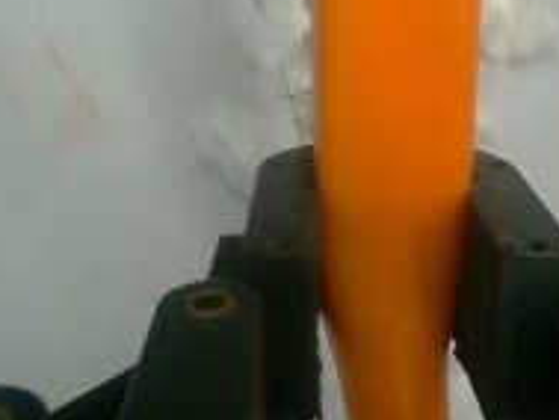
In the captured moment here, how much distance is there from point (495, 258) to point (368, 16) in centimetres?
3.5

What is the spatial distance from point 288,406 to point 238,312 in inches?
0.68

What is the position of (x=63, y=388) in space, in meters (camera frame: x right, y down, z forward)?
(-0.072, 0.060, 0.226)

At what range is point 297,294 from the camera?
0.255 ft

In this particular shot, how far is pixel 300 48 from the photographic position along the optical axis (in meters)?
0.250

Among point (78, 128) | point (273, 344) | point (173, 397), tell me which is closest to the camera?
point (173, 397)

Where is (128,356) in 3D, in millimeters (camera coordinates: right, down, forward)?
(-51, 49, 227)

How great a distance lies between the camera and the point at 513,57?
23.8cm

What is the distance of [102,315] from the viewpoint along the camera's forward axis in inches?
9.13

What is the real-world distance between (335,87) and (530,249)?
3.3 centimetres

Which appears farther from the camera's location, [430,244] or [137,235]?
[137,235]

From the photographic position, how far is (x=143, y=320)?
0.229 m

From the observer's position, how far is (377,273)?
91 millimetres

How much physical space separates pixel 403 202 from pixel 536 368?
1.05 inches

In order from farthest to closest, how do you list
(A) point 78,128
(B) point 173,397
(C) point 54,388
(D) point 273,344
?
(A) point 78,128 > (C) point 54,388 > (D) point 273,344 > (B) point 173,397

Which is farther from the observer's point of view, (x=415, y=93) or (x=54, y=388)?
(x=54, y=388)

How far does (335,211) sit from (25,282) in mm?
180

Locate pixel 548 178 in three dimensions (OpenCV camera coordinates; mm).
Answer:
(97, -11, 224)

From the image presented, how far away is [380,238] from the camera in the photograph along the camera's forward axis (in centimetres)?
8.9

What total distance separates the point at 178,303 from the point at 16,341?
18.2 cm

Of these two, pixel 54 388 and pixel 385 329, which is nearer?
pixel 385 329

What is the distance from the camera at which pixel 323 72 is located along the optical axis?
0.087 metres

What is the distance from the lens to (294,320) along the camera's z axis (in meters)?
0.079
